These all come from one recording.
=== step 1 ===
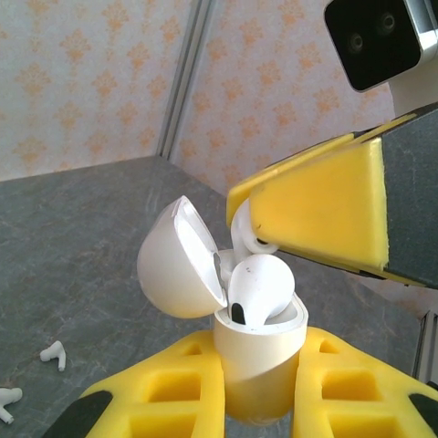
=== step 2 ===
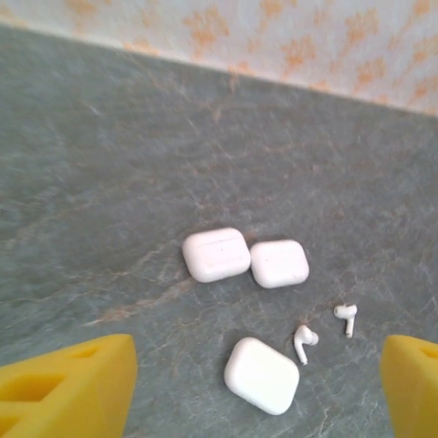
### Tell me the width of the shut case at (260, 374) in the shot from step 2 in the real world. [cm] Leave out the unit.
6.0

